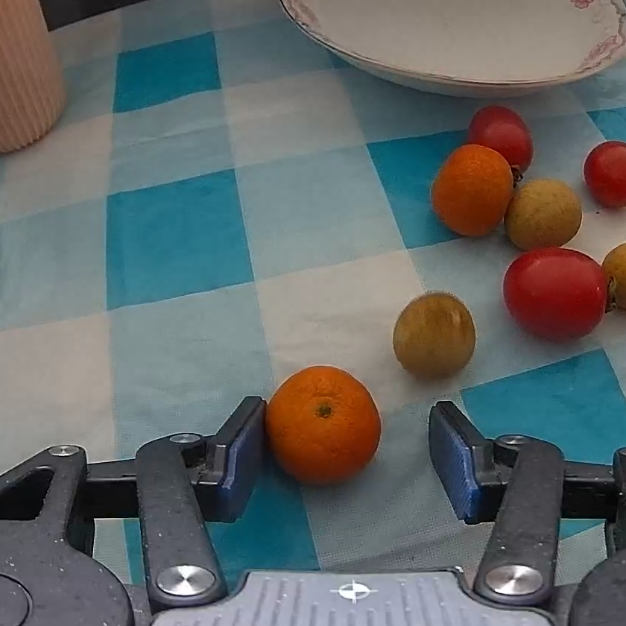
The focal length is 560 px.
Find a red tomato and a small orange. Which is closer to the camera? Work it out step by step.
Red tomato: pixel (555, 290), depth ≈ 16.9 cm
Small orange: pixel (323, 417), depth ≈ 14.3 cm
Depths: 14.3 < 16.9
Closer to the camera: small orange
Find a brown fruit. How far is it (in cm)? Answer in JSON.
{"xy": [542, 216], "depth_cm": 18.8}
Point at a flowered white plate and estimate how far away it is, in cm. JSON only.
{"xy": [460, 7], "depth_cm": 28.3}
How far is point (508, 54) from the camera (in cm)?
26.0
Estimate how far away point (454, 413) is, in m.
0.137
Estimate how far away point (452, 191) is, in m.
0.191
